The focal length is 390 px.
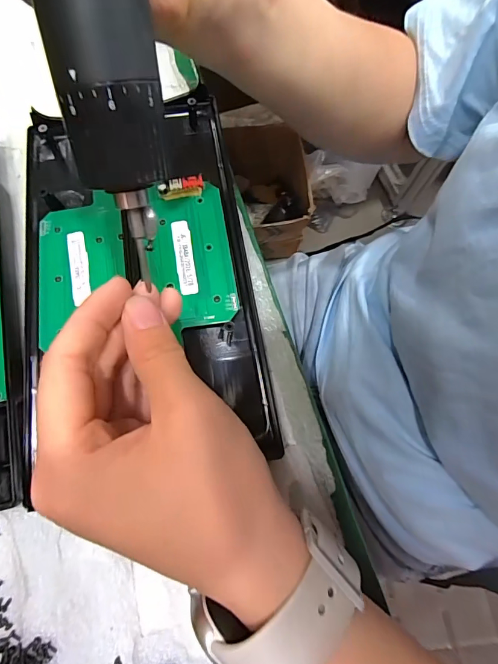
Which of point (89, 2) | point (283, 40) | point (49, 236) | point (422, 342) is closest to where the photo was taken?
point (89, 2)

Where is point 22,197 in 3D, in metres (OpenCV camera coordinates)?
(-0.156, -0.093, 0.249)

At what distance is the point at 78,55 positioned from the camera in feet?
0.343

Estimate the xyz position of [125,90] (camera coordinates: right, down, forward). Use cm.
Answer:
(-3.8, -7.3, 11.1)

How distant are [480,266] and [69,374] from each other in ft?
0.686

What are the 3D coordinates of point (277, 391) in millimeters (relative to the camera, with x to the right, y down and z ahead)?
(14, 33, 227)

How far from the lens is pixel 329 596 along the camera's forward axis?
13.0 centimetres

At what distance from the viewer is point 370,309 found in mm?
355

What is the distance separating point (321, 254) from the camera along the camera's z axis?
482 millimetres

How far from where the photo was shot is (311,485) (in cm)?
21.0

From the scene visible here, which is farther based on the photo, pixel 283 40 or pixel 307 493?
pixel 307 493

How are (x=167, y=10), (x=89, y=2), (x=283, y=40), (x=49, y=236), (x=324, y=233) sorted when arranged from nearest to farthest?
1. (x=89, y=2)
2. (x=167, y=10)
3. (x=283, y=40)
4. (x=49, y=236)
5. (x=324, y=233)

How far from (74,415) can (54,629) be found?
0.136 m

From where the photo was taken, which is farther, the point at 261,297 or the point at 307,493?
the point at 261,297

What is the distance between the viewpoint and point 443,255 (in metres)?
0.244

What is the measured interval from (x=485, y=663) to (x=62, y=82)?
1.210m

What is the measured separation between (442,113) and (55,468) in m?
0.282

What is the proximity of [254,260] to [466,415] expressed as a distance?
0.149m

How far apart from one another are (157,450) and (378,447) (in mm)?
247

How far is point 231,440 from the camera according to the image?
0.130 m

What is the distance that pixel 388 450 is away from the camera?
1.059 feet

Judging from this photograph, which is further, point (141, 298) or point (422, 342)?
point (422, 342)

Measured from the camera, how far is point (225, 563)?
0.121 meters
